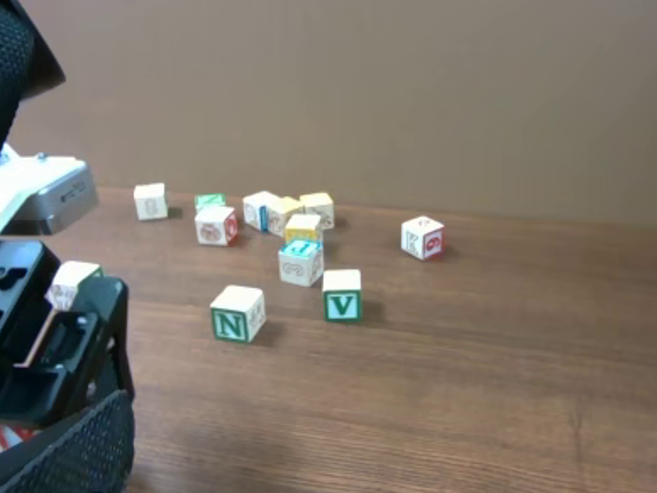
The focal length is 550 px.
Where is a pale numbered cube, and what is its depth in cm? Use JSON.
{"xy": [300, 258], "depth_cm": 47.9}
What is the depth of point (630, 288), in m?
0.492
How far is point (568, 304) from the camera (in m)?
0.471
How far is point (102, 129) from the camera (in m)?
0.668
